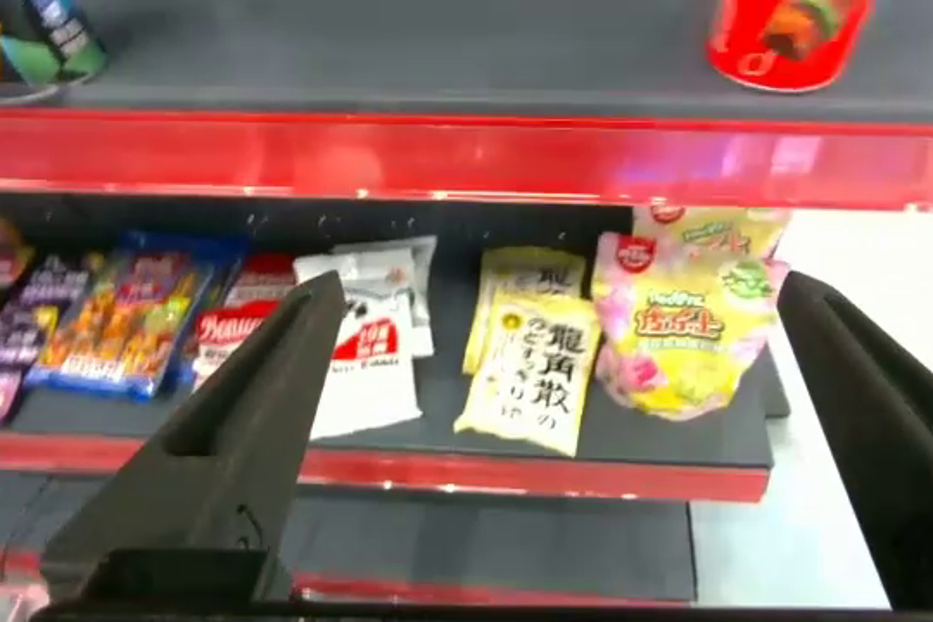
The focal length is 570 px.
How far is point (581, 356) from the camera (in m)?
0.682
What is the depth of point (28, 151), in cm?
28.2
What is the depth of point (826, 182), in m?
0.274
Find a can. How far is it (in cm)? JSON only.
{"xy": [780, 40], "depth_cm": 24.5}
